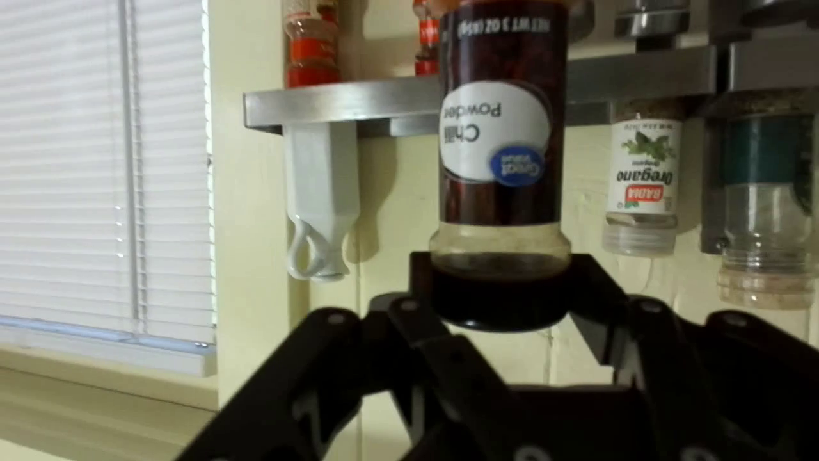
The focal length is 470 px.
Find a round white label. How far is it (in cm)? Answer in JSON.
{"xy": [496, 123], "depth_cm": 13.7}
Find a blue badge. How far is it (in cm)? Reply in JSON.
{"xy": [516, 164], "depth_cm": 13.8}
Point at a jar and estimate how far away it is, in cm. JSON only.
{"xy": [647, 129], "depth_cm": 28.8}
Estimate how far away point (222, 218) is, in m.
0.47
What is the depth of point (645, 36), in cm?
29.7
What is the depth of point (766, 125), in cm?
26.9
